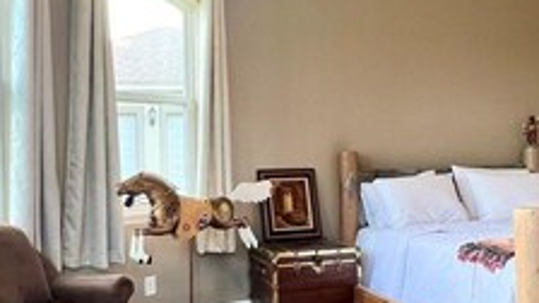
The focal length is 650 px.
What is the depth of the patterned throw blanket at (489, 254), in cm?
311.9
